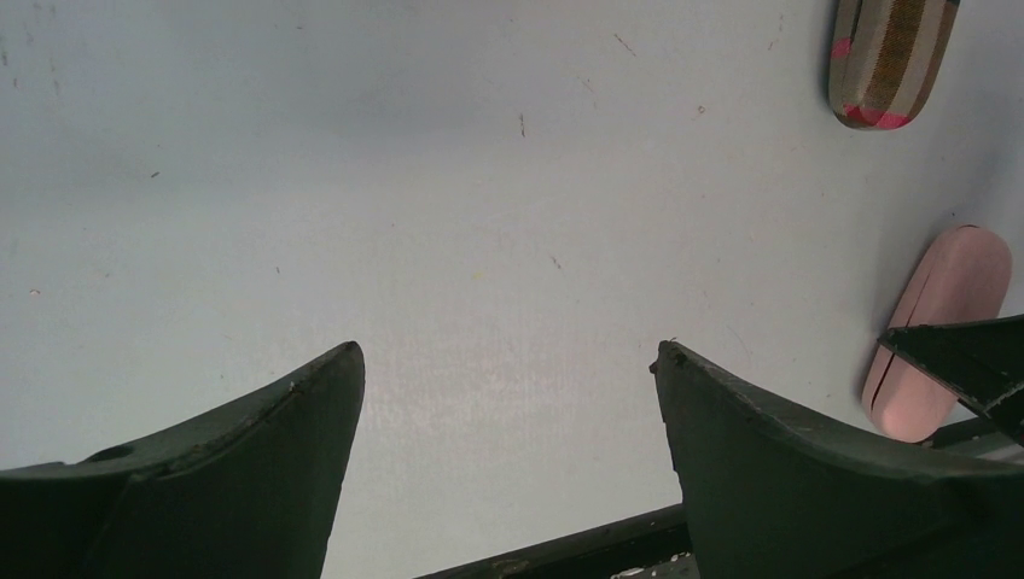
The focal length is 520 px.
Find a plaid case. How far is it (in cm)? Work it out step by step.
Position in the image: (890, 39)
Edge pixels: (831, 60), (939, 66)
Apparent size = sqrt((939 - 831)**2 + (66 - 60)**2) = 108 px
Physical size ~ 5.7 cm
Distance = focal length * physical size / apparent size = 520 * 5.7 / 108 = 27.4 cm
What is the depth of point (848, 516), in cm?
6.4
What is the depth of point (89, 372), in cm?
20.4
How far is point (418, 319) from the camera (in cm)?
24.8
